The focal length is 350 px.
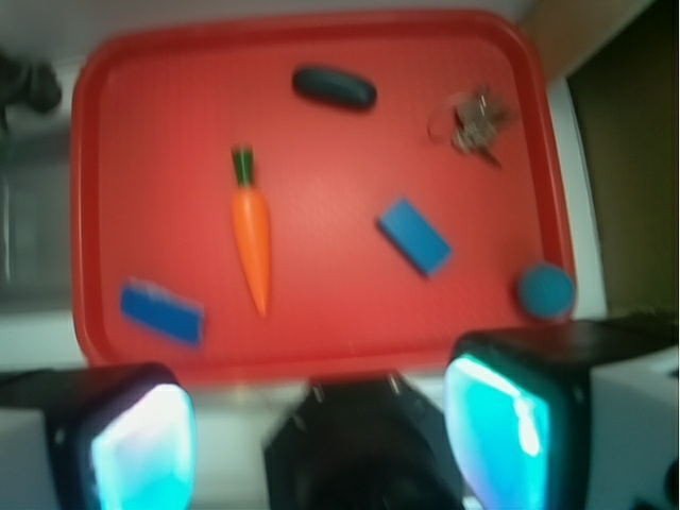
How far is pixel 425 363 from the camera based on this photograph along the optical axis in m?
0.260

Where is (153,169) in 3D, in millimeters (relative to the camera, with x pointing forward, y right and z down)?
(279, -137, -73)

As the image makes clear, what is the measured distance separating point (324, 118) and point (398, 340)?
189 millimetres

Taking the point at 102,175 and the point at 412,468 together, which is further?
the point at 102,175

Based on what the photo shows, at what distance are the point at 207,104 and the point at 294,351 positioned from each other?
0.212 metres

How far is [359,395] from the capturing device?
25.4 cm

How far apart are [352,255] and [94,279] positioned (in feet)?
0.666

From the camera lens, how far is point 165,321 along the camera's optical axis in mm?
259

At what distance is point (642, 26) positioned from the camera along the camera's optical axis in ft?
0.711

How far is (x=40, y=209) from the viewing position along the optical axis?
28.0cm

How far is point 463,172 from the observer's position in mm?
288

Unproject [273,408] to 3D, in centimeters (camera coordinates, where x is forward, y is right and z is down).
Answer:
(27.1, -3.8, 11.6)

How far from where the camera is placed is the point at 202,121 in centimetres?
28.3

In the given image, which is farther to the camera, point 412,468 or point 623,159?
point 623,159

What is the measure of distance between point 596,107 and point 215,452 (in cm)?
42.7

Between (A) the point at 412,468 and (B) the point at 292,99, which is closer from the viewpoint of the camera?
(A) the point at 412,468

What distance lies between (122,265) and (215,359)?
0.343 ft

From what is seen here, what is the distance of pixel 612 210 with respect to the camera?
0.279 m

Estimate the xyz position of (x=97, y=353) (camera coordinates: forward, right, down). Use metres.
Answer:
(0.256, -0.171, 0.070)

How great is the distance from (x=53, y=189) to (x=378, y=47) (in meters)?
0.303

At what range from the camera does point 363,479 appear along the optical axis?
183 mm
